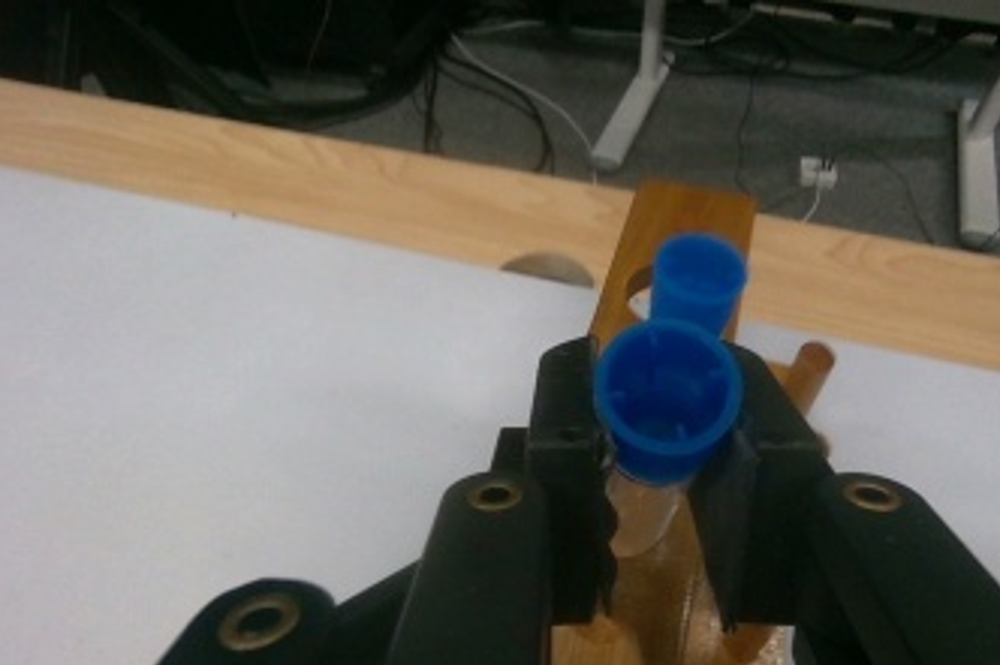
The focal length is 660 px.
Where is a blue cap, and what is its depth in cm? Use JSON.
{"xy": [667, 377], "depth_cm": 9.3}
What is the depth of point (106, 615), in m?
0.20
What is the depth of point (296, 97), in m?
1.43
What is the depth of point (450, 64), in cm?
168.0
